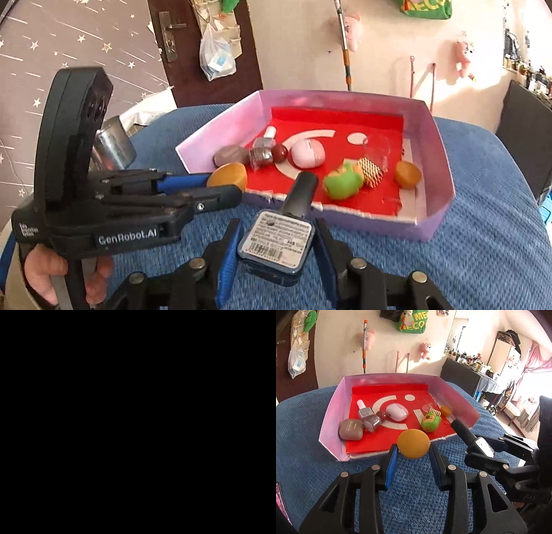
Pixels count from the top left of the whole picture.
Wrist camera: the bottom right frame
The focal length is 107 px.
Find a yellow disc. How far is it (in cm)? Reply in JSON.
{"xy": [413, 443], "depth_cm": 11.6}
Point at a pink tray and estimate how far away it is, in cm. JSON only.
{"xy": [332, 420], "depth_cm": 15.4}
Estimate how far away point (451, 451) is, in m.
0.215
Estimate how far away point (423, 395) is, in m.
0.356
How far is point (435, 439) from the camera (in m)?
0.179
